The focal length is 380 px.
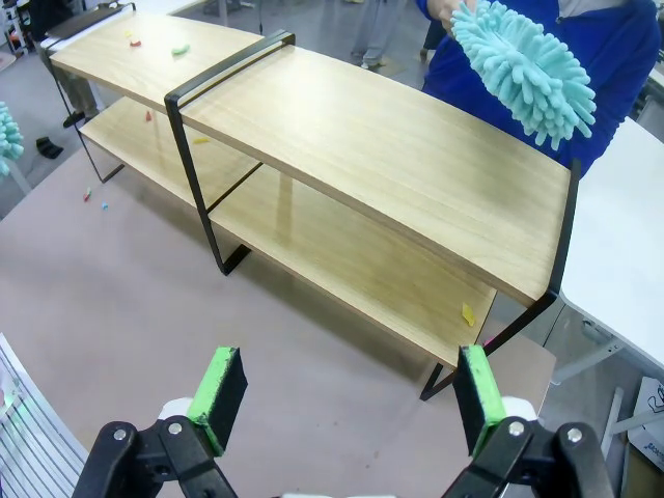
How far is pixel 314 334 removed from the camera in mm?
600

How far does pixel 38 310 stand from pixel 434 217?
0.723 m

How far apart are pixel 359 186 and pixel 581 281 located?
2.186 ft

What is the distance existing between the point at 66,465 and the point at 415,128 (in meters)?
0.856

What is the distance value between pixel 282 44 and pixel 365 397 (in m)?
0.526

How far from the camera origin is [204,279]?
638mm

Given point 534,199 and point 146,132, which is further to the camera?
point 146,132

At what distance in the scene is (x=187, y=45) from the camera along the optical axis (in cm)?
44.9

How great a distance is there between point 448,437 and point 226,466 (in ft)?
1.113

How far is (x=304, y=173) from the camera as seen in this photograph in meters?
0.329

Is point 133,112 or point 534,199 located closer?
point 534,199

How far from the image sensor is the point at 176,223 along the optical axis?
0.699 meters

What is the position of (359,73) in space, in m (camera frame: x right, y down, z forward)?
(0.033, -0.225, 0.422)

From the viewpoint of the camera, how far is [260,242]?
0.497 m

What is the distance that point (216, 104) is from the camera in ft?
1.226

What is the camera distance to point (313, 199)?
1.782ft

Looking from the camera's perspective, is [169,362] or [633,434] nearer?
[169,362]

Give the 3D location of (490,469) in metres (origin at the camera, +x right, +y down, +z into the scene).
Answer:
(0.037, 0.050, 0.073)

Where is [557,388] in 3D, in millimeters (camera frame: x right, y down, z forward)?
(1034, 608, 1434)

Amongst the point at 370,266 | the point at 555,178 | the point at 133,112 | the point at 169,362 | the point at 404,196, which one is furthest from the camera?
the point at 133,112

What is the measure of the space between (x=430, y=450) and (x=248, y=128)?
50.7cm

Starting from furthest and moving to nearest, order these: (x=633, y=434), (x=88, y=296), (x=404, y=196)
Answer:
(x=633, y=434)
(x=88, y=296)
(x=404, y=196)

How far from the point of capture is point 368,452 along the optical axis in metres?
0.501
